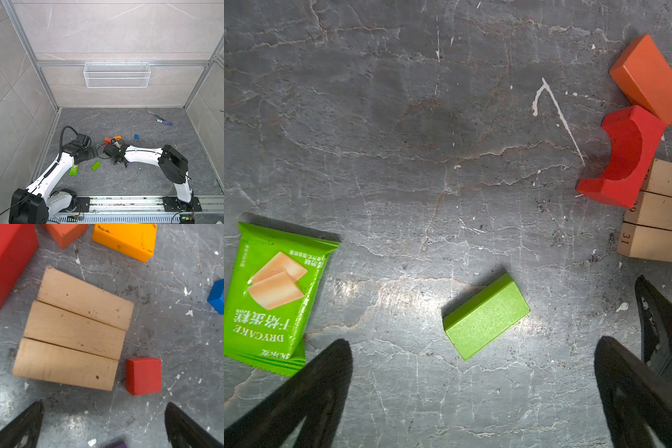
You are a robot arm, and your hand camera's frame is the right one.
Operator: Right or left: which way to slide the gripper toward the red arch seen at x=624, y=155?
Robot: right
Operator: Tell me the sideways distance I'd have to cover to line up with the green bar seen at x=487, y=316. I need it in centimeters. No need to be exact. Don't use digits.
Robot: one centimetre right
Operator: How far is the snack wrapper seen at x=271, y=295 displaced sideways from the gripper fingers in centimeters? No need to be exact. Don't use digits.
Robot: twelve centimetres left
Operator: How much reach is still needed along the approach axis to get level with the green bar seen at x=487, y=316 in centimeters? No need to be exact. Don't use digits.
Robot: seven centimetres
Operator: Which way, up or down in its own camera frame, should the end effector shift to point directly at the red arch seen at x=624, y=155?
Robot: up
Operator: How far ahead along the tool axis is the snack wrapper seen at x=271, y=295 from the TCP in centimeters? No need to be exact. Don't use digits.
Robot: five centimetres
